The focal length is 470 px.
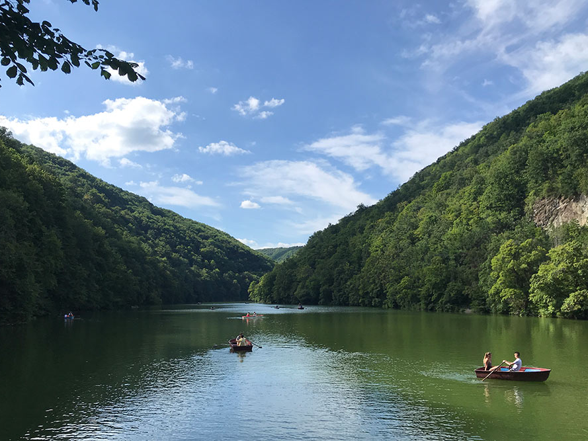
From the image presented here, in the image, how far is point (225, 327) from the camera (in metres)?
59.0

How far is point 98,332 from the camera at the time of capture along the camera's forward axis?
4881cm

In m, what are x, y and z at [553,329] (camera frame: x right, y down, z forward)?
(27.06, 11.37, 49.58)

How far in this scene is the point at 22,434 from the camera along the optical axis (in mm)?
15753

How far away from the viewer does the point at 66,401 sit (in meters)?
20.2

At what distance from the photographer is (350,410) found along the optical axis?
1956 centimetres

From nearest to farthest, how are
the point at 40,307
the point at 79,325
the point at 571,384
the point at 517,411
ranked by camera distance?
the point at 517,411 < the point at 571,384 < the point at 79,325 < the point at 40,307

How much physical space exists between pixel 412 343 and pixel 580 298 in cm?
3162

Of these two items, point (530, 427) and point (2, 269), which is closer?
point (530, 427)

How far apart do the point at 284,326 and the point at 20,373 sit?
3827 cm

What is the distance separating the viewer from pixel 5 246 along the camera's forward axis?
45.0m

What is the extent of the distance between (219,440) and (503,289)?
67.0 m

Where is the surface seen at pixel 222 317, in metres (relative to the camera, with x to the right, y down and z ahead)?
(-12.16, 16.52, 79.63)

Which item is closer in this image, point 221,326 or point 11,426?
point 11,426

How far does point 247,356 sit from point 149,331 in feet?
70.6

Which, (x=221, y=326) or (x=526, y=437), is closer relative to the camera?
(x=526, y=437)

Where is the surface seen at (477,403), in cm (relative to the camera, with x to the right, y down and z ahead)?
(791, 792, 2049)

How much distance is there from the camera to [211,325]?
61.6 meters

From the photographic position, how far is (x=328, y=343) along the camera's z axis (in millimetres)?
41797

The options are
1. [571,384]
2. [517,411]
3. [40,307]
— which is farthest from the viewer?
[40,307]

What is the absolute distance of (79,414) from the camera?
18426 mm

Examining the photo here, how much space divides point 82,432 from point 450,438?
41.3 ft

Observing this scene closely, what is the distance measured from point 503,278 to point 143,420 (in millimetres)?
65977
